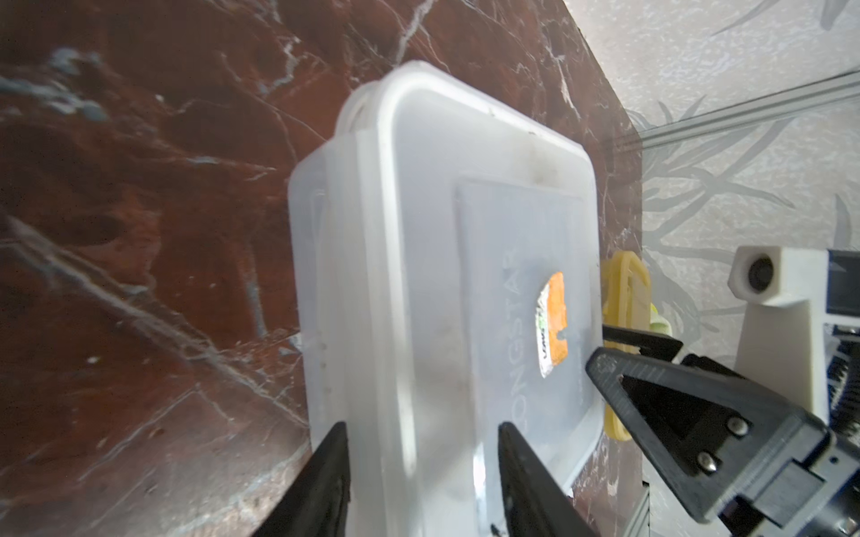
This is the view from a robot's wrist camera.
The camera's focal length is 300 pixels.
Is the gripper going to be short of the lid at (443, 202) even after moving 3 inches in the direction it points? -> no
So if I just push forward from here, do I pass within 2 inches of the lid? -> no
